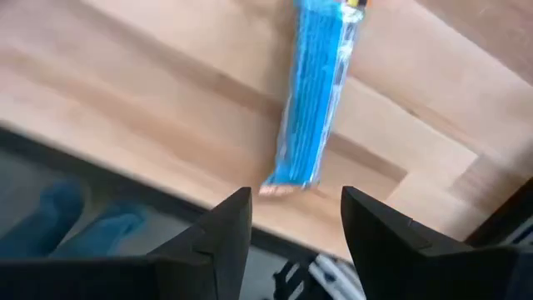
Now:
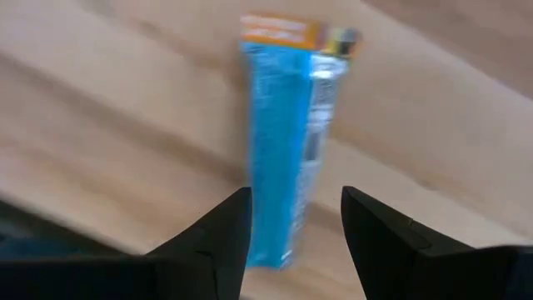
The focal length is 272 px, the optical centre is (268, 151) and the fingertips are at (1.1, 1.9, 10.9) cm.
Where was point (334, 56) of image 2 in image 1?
[354, 7]
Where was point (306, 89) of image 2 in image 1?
[340, 28]
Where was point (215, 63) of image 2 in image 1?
[264, 12]
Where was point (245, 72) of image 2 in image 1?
[290, 18]
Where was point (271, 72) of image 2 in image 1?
[313, 13]
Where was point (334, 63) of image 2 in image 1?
[355, 12]
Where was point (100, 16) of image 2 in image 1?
out of view
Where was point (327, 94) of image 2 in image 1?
[351, 36]
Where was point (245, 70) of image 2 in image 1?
[290, 16]
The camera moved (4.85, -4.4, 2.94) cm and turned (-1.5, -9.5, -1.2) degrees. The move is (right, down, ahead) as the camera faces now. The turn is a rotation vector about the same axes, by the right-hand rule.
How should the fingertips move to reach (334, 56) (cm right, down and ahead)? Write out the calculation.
In image 1: (354, 7)
Lens distortion: small
Corrected for the turn = (354, 7) rotated by (1.5, 9.5, 1.2) degrees = (412, -11)
Disparity in x = 412 - 334 = 78 px
Pixels from centre = 412 - 268 = 144 px
Depth = (focal length * move right - pixels from centre * move ahead) / disparity = (272 * 4.85 - 144 * 2.94) / 78 = (1319.2 - 423.36) / 78 = 895.84 / 78 = 11.5 cm
Right of the camera = (x - centre x) * depth / focal length = (334 - 268) * 11.5 / 272 = 2.8 cm
Down from the camera = (y - centre y) * depth / focal length = (56 - 151) * 11.5 / 272 = -4.0 cm
From the fingertips = (right, down, depth) - fingertips = (2.8, -4.0, 11.5) - (1.1, 1.9, 10.9) = (1.7, -5.9, 0.6) cm
Between the fingers? no
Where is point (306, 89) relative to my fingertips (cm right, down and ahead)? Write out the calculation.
In image 1: (340, 28)
Lens distortion: small
Corrected for the turn = (340, 28) rotated by (1.5, 9.5, 1.2) degrees = (395, 13)
Disparity in x = 395 - 306 = 89 px
Pixels from centre = 395 - 268 = 127 px
Depth = (focal length * move right - pixels from centre * move ahead) / disparity = (272 * 4.85 - 127 * 2.94) / 89 = (1319.2 - 373.38) / 89 = 945.82 / 89 = 10.6 cm
Right of the camera = (x - centre x) * depth / focal length = (306 - 268) * 10.6 / 272 = 1.5 cm
Down from the camera = (y - centre y) * depth / focal length = (89 - 151) * 10.6 / 272 = -2.4 cm
From the fingertips = (right, down, depth) - fingertips = (1.5, -2.4, 10.6) - (1.1, 1.9, 10.9) = (0.4, -4.3, -0.3) cm
Between the fingers? no
